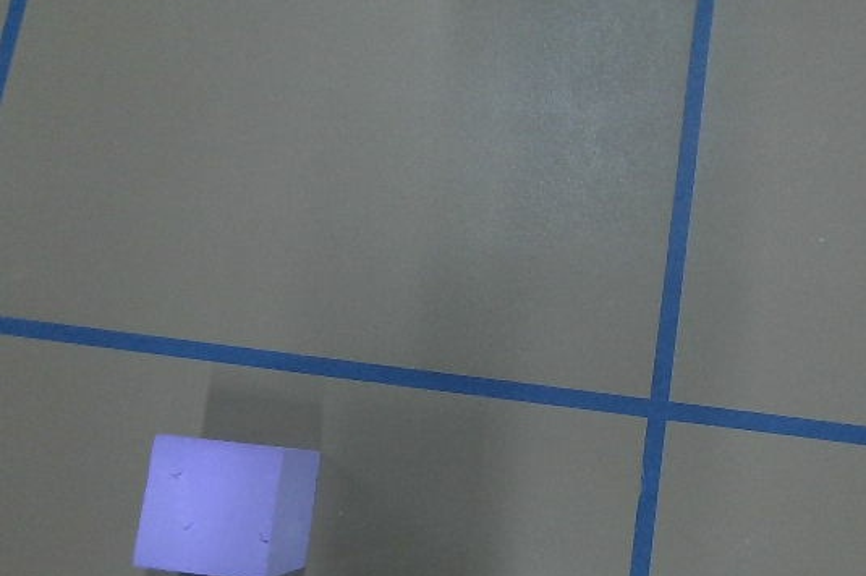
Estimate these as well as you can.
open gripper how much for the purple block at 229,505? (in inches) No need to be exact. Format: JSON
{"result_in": 3}
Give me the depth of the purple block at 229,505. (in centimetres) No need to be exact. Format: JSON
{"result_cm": 34}
